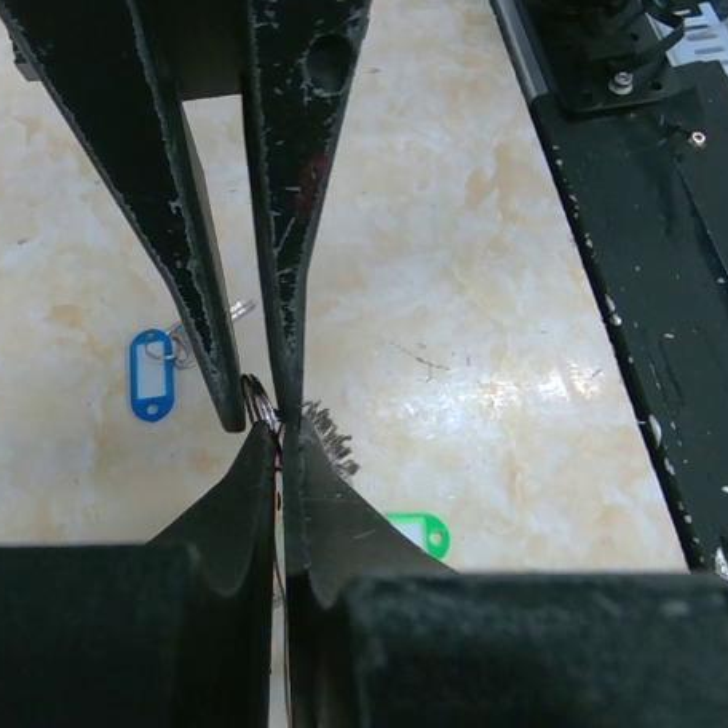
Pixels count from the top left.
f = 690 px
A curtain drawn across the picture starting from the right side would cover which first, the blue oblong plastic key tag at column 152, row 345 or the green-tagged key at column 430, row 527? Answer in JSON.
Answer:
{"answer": "the green-tagged key"}
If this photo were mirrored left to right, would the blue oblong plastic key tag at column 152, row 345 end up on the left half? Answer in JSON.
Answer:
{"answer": "no"}
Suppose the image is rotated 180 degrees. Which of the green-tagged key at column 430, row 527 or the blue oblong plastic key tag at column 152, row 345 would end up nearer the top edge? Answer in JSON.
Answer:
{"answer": "the green-tagged key"}
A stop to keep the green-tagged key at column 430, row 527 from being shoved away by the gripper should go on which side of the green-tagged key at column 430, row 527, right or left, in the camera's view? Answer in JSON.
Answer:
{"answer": "right"}
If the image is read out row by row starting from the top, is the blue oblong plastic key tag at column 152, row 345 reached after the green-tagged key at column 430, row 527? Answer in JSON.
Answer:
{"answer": "no"}
